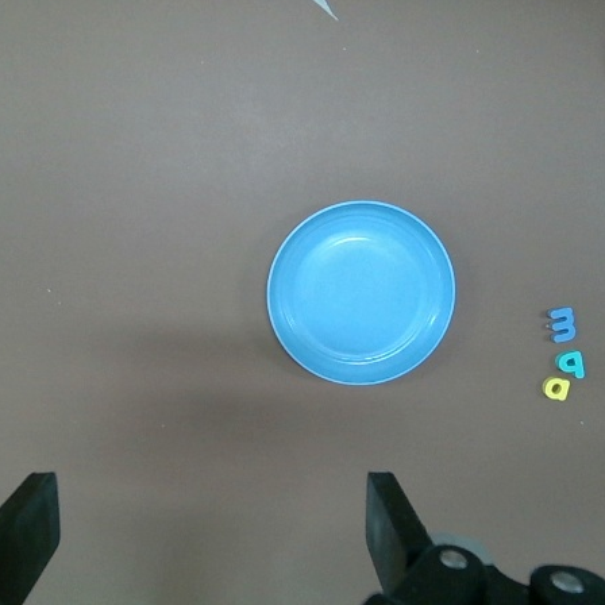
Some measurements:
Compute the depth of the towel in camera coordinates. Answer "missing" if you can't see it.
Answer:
missing
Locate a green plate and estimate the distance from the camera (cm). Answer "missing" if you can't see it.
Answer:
missing
